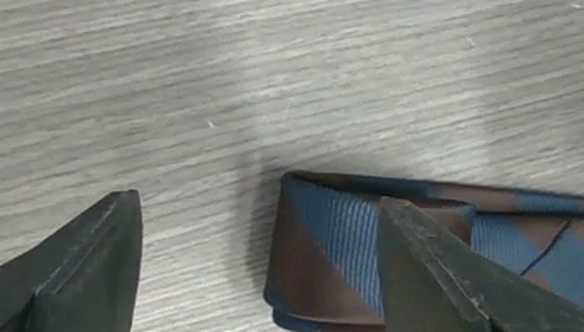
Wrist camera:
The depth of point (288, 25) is 9.2 inches.
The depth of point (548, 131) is 10.5 inches.
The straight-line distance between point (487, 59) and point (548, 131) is 1.4 inches.
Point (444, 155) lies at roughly 10.1 inches from the camera.
